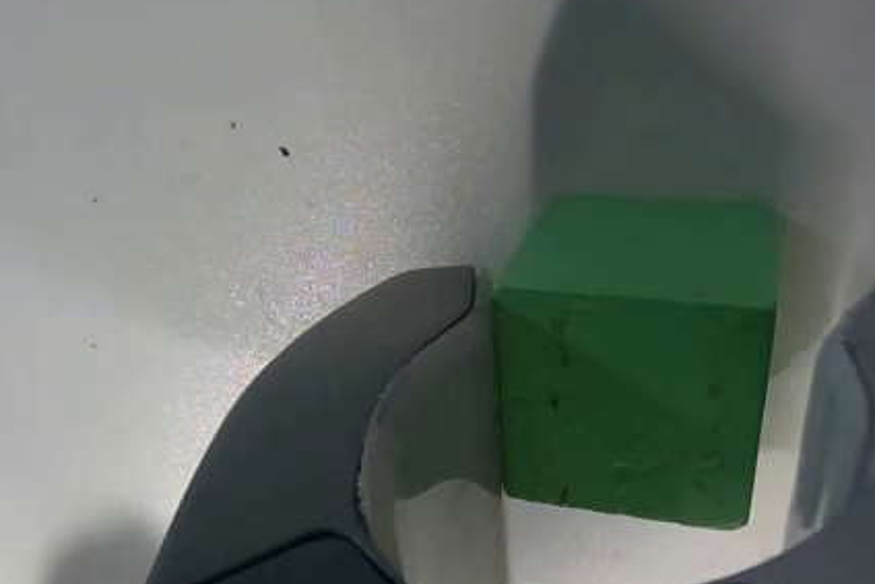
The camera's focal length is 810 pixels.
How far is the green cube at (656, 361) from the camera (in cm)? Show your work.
Physical span ≈ 3.6 cm
Edges: (497, 355), (768, 366)
Span in pixels = sqrt((768 - 497)^2 + (366 - 355)^2) = 271 px
Depth = focal length * physical span / span in pixels = 810 * 3.6 / 271 = 10.8 cm
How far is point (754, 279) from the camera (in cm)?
10.8
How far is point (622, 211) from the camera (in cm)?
13.6
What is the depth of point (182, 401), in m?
0.206
